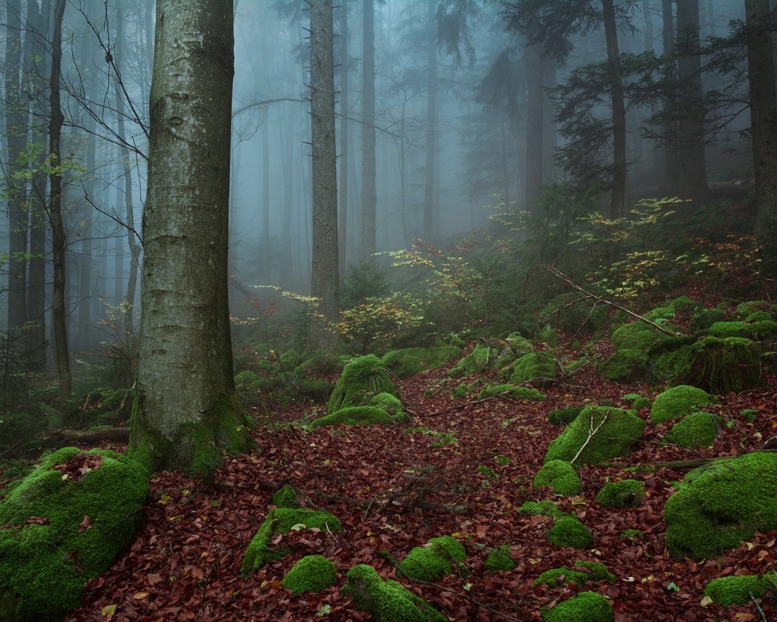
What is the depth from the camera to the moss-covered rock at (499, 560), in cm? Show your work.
Edges: (484, 562), (514, 562)
Actual size across the view ≈ 21.6 cm
Size in the image = 514 − 484 = 30 px
Focal length ≈ 460 px
Depth = focal length × actual size / size in the image = 460 × 21.6 / 30 = 331.2 cm
